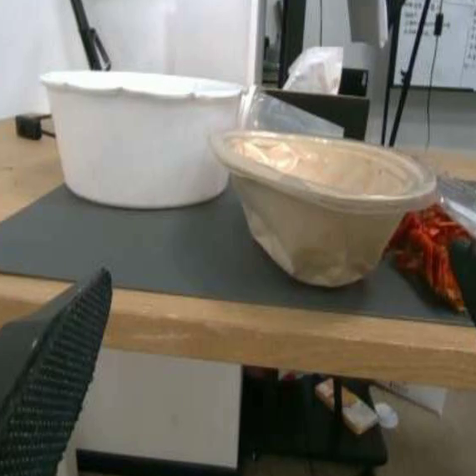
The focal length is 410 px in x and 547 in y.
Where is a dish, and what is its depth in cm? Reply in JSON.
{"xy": [327, 201], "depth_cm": 23.1}
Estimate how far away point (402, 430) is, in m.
1.353
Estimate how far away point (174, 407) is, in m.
1.083
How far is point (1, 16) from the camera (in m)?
0.861
